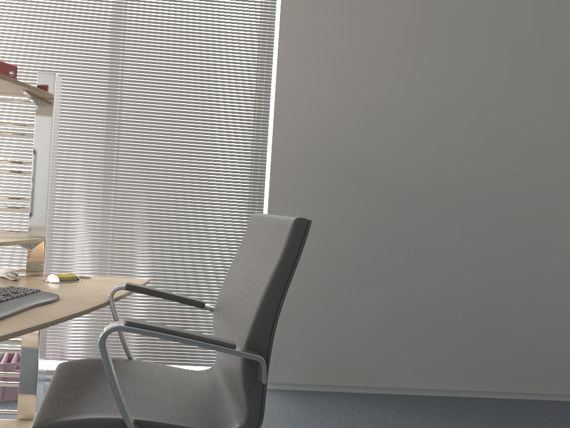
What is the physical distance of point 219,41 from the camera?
2.98 meters

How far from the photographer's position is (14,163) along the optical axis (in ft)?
6.70

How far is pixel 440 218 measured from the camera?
302 centimetres

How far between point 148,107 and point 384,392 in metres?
2.22

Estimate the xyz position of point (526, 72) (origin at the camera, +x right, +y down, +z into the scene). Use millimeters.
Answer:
(1492, -874, 3045)

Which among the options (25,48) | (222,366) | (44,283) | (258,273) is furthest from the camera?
(25,48)

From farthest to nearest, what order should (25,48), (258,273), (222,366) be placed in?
(25,48), (222,366), (258,273)

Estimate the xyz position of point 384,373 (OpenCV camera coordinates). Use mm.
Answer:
(608, 971, 3004)

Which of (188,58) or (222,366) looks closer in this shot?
(222,366)

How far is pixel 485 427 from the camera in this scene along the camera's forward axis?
2.58 m

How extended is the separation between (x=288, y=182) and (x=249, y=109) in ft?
1.67

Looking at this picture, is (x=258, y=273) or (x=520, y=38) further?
(x=520, y=38)

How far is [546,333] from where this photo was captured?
10.1 feet

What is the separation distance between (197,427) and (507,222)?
96.8 inches

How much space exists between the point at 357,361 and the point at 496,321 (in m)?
0.90

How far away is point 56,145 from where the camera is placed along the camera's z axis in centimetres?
208

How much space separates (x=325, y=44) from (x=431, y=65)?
0.66 metres

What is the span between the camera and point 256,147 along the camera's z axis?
3005mm

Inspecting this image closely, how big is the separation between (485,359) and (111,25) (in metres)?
3.04

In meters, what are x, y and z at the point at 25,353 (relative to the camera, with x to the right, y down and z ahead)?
(-1.07, 0.57, 2.03)

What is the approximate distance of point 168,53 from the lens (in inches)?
117

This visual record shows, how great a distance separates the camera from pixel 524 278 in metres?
3.06

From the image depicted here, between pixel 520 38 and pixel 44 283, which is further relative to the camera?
pixel 520 38
